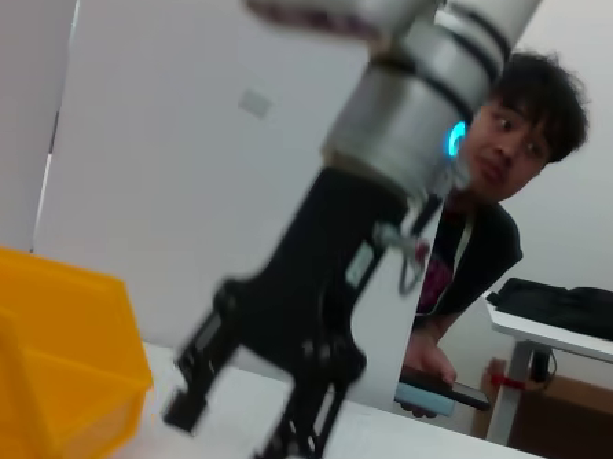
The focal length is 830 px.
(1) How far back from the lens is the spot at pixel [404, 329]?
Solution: Estimated at 836 millimeters.
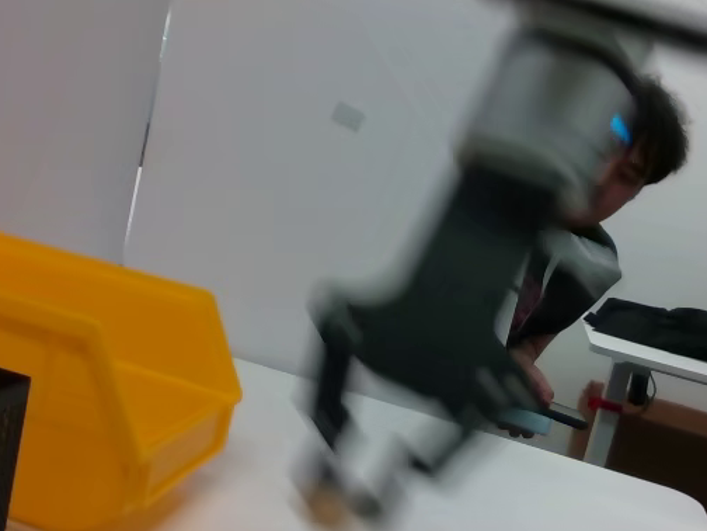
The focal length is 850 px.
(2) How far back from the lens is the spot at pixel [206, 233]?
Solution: Estimated at 876 millimeters.
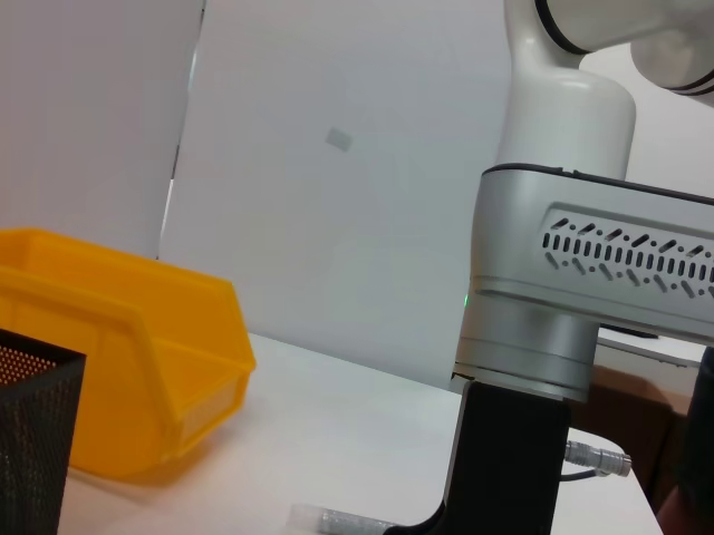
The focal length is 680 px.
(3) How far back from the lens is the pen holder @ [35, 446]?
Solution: Estimated at 313 millimeters.
